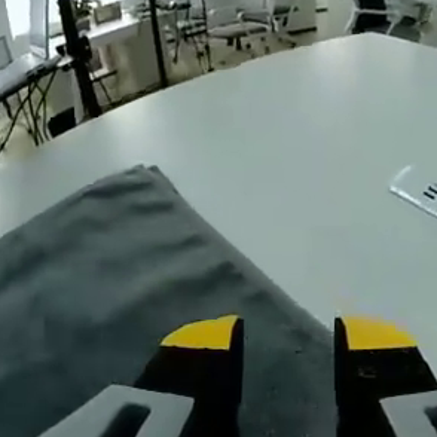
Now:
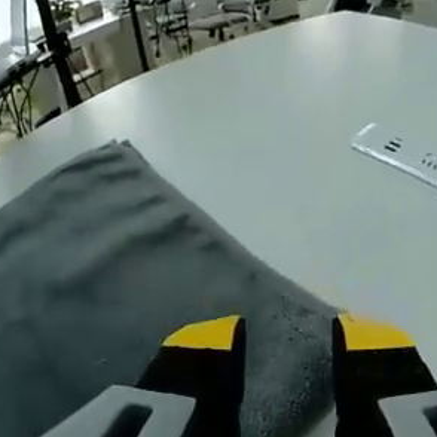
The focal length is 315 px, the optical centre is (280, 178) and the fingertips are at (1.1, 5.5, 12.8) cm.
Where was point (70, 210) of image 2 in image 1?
[94, 239]
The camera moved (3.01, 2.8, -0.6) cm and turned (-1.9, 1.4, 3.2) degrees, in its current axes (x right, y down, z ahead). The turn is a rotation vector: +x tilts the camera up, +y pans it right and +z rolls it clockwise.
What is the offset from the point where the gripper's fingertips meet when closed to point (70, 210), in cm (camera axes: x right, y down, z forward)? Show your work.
In image 1: (94, 239)
Lens distortion: too large to triangulate
Depth ≈ 26.1 cm
Right of the camera ≈ -20.9 cm
Down from the camera ≈ 3.2 cm
Offset = (right, down, depth) − fingertips = (-20.9, 3.2, 26.1) − (1.1, 5.5, 12.8) = (-22.0, -2.3, 13.3) cm
Would closing now pinch that exact spot? no
